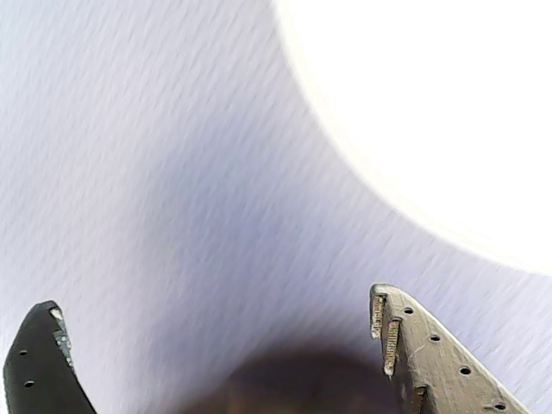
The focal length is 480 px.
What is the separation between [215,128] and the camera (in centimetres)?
20.6

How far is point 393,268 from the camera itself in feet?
0.658

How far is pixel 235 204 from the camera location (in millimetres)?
213

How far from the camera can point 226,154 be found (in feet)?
0.682

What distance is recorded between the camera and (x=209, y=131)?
20.7cm

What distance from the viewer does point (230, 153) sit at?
20.7 centimetres

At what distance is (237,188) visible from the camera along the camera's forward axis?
210mm

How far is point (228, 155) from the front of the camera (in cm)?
20.8
